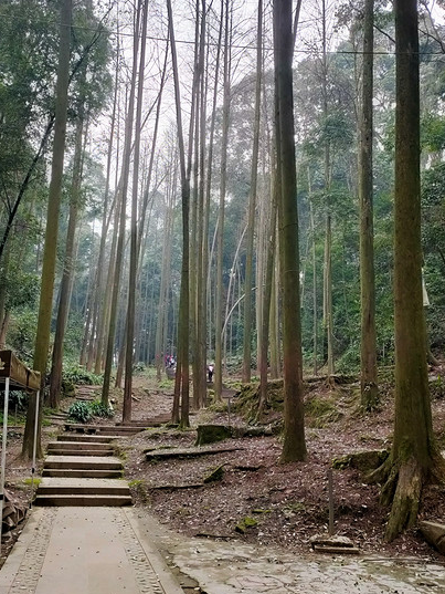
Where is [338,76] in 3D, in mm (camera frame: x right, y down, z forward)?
(3817, -7258, 16598)

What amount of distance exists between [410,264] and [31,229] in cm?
1034

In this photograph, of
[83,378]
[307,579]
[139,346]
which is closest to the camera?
[307,579]

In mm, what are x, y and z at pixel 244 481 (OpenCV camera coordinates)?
(295, 2491, 6550)

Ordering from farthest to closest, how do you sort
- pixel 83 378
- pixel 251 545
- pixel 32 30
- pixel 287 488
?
1. pixel 83 378
2. pixel 32 30
3. pixel 287 488
4. pixel 251 545

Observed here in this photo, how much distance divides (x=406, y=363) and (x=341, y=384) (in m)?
6.92

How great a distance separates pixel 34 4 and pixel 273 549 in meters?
11.3

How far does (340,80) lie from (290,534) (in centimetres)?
1539

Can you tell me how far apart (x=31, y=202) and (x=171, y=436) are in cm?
954

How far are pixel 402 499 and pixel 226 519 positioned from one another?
6.21 ft

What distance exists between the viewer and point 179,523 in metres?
5.48

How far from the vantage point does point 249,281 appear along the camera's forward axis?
1336cm

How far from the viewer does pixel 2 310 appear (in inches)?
467

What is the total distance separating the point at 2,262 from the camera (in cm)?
1188

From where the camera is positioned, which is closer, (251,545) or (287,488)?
(251,545)

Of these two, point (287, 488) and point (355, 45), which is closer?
point (287, 488)

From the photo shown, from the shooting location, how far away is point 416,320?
532 centimetres

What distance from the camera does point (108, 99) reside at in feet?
43.2

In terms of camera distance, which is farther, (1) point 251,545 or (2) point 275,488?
(2) point 275,488

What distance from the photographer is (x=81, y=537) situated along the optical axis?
4.57 metres

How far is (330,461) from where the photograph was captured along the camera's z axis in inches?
249

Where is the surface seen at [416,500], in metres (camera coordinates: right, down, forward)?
(1.89, 1.98, 4.79)

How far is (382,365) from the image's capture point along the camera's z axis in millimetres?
13193
